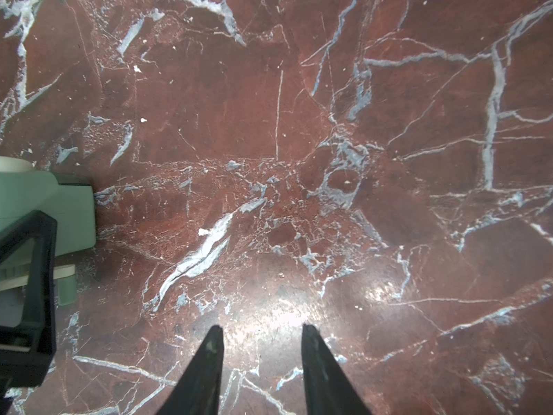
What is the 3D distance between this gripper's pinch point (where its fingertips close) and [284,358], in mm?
100

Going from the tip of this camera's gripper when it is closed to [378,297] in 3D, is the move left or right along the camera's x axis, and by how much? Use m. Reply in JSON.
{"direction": "right", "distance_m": 0.076}

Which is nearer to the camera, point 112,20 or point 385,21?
point 385,21

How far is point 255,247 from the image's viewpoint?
17.8 centimetres

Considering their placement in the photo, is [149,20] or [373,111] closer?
[373,111]

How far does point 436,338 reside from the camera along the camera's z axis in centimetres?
16.3

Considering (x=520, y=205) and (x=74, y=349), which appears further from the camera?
(x=74, y=349)

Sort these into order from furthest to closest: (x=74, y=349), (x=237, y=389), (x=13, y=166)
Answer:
(x=74, y=349), (x=237, y=389), (x=13, y=166)

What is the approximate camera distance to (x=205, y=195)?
0.18m

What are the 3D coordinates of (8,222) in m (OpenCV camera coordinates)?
(-0.169, 0.009, 0.135)

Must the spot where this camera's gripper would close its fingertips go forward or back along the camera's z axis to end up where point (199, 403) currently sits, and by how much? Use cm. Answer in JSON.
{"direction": "back", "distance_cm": 3.5}

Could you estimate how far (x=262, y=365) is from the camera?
180 mm

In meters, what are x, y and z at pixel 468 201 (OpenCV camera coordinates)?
(0.122, -0.004, 0.158)

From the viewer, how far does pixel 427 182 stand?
0.16 meters

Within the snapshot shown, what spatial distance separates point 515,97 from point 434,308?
0.435 feet

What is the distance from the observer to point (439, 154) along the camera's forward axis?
159 mm

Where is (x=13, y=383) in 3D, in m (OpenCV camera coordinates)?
(-0.139, 0.087, 0.115)

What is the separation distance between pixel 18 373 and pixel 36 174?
11.4 centimetres

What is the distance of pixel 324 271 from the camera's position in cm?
17.1

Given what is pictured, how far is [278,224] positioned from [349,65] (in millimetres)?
115

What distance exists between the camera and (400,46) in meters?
0.16

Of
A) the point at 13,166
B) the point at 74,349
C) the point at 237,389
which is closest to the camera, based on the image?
the point at 13,166

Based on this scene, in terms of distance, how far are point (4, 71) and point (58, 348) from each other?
0.832 ft

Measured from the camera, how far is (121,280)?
0.639ft

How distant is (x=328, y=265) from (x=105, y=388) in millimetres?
223

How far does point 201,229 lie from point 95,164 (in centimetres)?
11.2

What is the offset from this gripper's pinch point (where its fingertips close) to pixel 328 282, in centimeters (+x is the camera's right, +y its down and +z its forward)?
(4.2, 0.0, 7.5)
